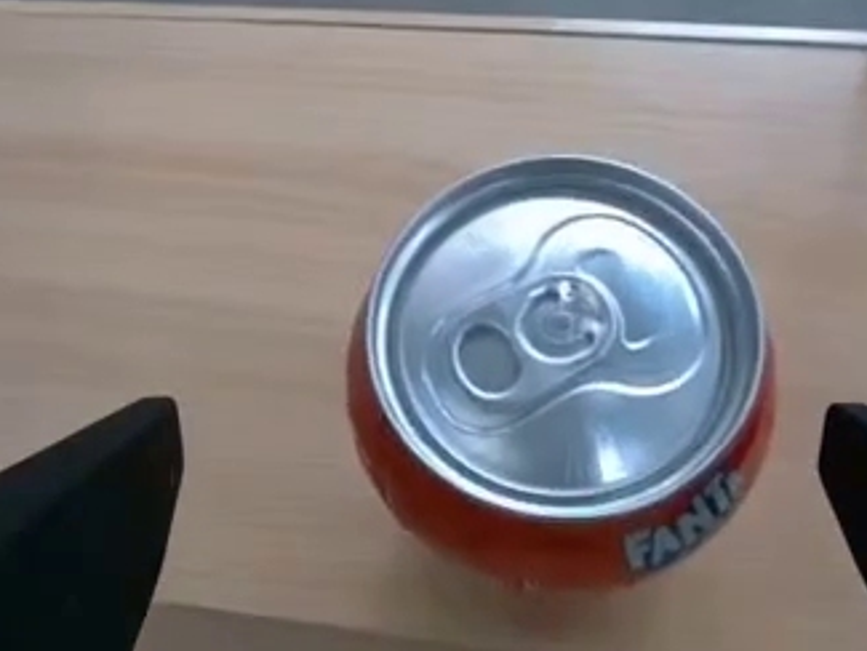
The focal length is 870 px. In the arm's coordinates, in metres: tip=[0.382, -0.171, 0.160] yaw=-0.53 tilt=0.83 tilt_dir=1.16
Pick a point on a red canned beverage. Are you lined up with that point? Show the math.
Red canned beverage: pixel (564, 353)
Spot straight below the gripper: (536, 500)
Offset right in the picture ≈ 0.006 m
Offset up in the picture ≈ 0.025 m
Picture right, in the arm's axes = (cos(yaw), sin(yaw)) = (cos(-0.53), sin(-0.53)) = (0.863, -0.506)
Picture up, in the arm's axes = (-sin(yaw), cos(yaw)) = (0.506, 0.863)
Move = offset right * picture right + offset up * picture up = 0.006 * (0.863, -0.506) + 0.025 * (0.506, 0.863) = (0.018, 0.019) m
New position = tip + move = (0.382, -0.171) + (0.018, 0.019) = (0.400, -0.152) m
Distance to move = sqrt(0.018^2 + 0.019^2) = 0.026 m
Lined up (within 0.02 m)? 0.026 >= 0.02, so no
